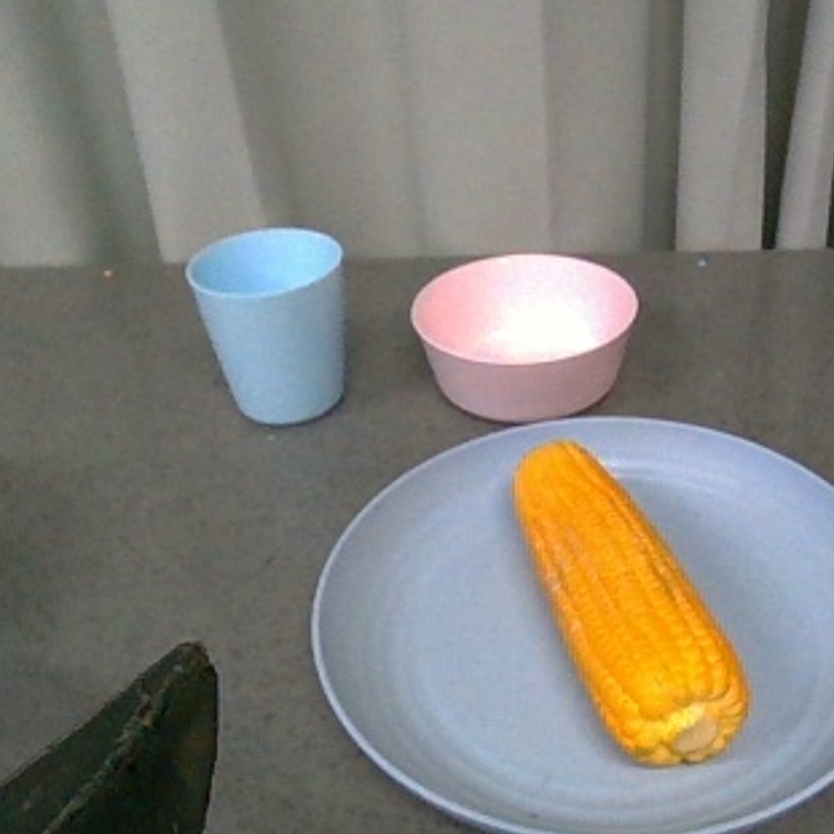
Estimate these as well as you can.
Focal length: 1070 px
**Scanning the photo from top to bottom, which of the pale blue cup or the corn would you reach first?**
the pale blue cup

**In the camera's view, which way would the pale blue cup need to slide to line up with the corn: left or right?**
right

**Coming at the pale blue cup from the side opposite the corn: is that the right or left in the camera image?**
left

